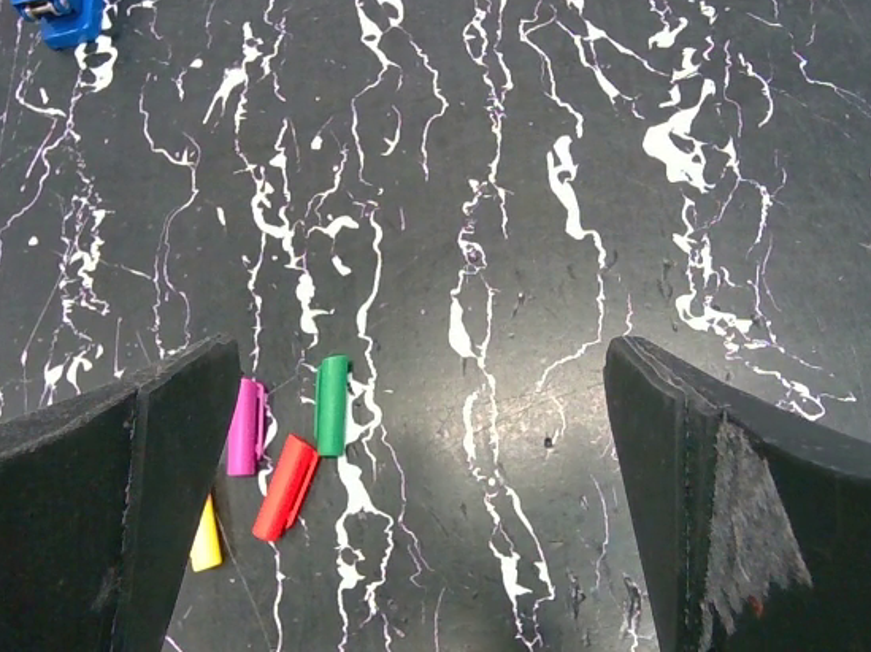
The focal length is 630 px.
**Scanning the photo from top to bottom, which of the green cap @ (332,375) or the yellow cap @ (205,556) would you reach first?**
the green cap

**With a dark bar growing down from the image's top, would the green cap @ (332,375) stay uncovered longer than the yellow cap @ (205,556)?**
no

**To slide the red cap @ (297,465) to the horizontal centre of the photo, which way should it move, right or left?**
right

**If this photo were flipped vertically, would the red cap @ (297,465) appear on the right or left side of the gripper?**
left

